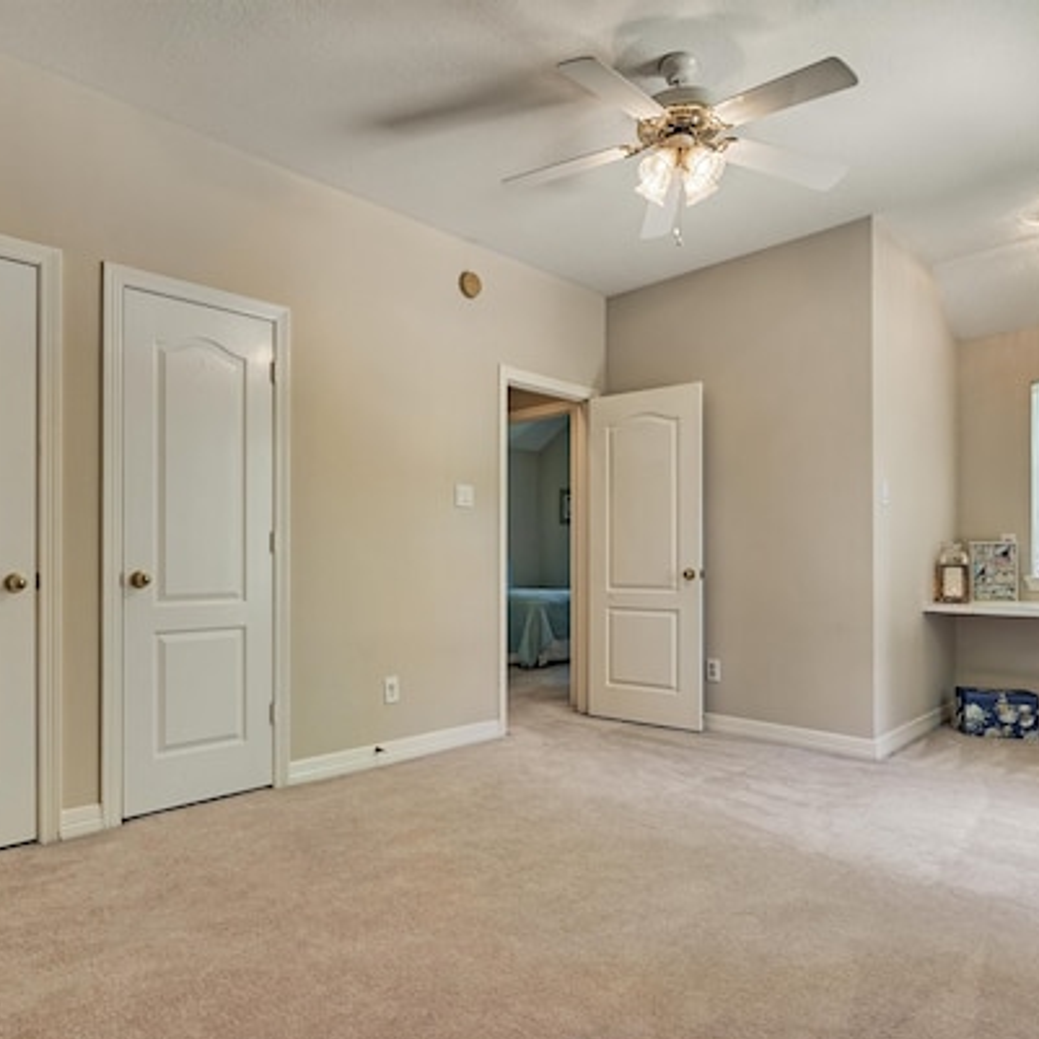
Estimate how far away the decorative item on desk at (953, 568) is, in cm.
474.2
